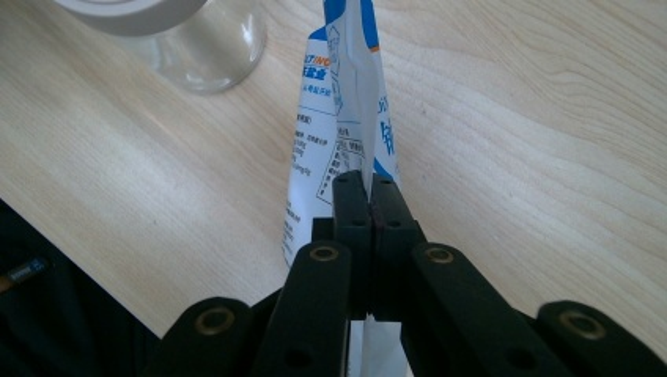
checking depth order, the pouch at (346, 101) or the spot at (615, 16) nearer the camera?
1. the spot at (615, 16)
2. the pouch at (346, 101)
2
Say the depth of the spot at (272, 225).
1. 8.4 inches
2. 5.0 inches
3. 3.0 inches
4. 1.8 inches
1
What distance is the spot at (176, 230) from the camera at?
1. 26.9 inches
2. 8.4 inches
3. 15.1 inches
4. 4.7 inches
2
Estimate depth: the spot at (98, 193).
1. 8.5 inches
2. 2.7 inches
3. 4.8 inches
1
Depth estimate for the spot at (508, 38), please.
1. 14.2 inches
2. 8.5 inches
2
